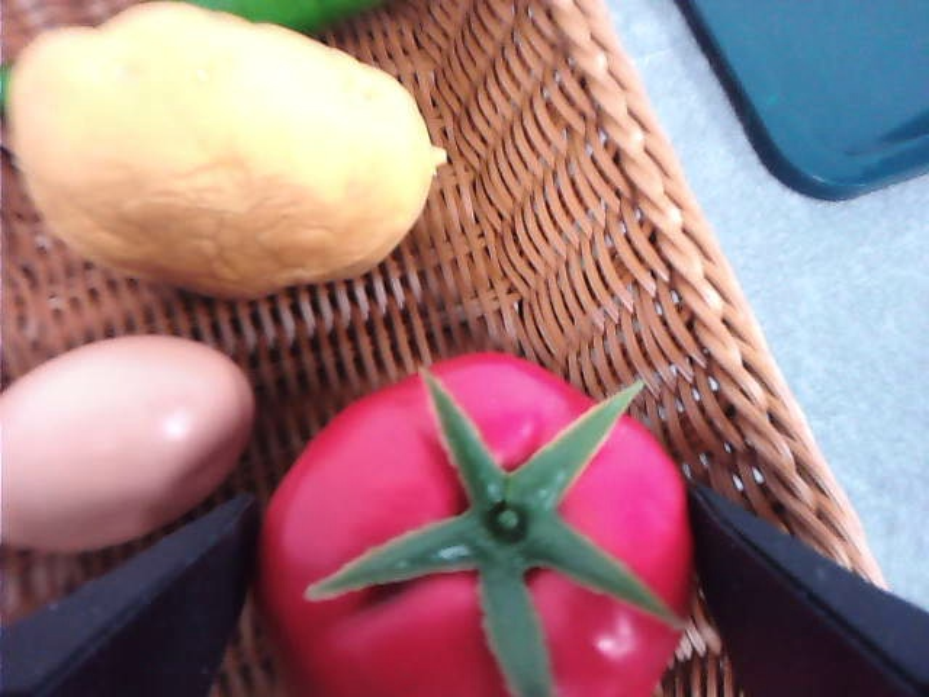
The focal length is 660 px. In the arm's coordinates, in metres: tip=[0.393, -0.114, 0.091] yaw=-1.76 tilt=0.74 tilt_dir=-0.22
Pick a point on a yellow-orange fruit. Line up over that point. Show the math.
Yellow-orange fruit: pixel (219, 145)
Going straight down, the gripper lands at: (480, 507)
Gap right in the image ~ -0.055 m
Gap up in the image ~ 0.073 m
Image right, in the arm's axes = (cos(yaw), sin(yaw)) = (cos(-1.76), sin(-1.76)) = (-0.188, -0.982)
Image up, in the arm's axes = (-sin(yaw), cos(yaw)) = (0.982, -0.188)
Move = gap right * image right + gap up * image up = -0.055 * (-0.188, -0.982) + 0.073 * (0.982, -0.188) = (0.082, 0.040) m
New position = tip + move = (0.393, -0.114) + (0.082, 0.040) = (0.475, -0.074) m
Distance to move = sqrt(0.082**2 + 0.040**2) = 0.091 m
Lined up before moving (within 0.02 m)? 0.091 >= 0.02, so no
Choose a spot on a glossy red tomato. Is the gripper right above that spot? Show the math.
Glossy red tomato: pixel (365, 481)
Going straight down, the gripper lands at: (480, 507)
Gap right in the image ~ -0.020 m
Gap up in the image ~ 0.001 m
Image right, in the arm's axes = (cos(yaw), sin(yaw)) = (cos(-1.76), sin(-1.76)) = (-0.188, -0.982)
Image up, in the arm's axes = (-sin(yaw), cos(yaw)) = (0.982, -0.188)
Move = gap right * image right + gap up * image up = -0.020 * (-0.188, -0.982) + 0.001 * (0.982, -0.188) = (0.005, 0.019) m
New position = tip + move = (0.393, -0.114) + (0.005, 0.019) = (0.398, -0.095) m
Distance to move = sqrt(0.005**2 + 0.019**2) = 0.01965 m
Lined up (within 0.02 m)? 0.01965 < 0.02, so yes
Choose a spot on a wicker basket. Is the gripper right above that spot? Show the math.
Wicker basket: pixel (610, 262)
Going straight down, the gripper lands at: (480, 507)
Gap right in the image ~ 0.031 m
Gap up in the image ~ 0.060 m
Image right, in the arm's axes = (cos(yaw), sin(yaw)) = (cos(-1.76), sin(-1.76)) = (-0.188, -0.982)
Image up, in the arm's axes = (-sin(yaw), cos(yaw)) = (0.982, -0.188)
Move = gap right * image right + gap up * image up = 0.031 * (-0.188, -0.982) + 0.060 * (0.982, -0.188) = (0.053, -0.042) m
New position = tip + move = (0.393, -0.114) + (0.053, -0.042) = (0.446, -0.156) m
Distance to move = sqrt(0.053**2 + (-0.042)**2) = 0.068 m
Lined up (within 0.02 m)? 0.068 >= 0.02, so no
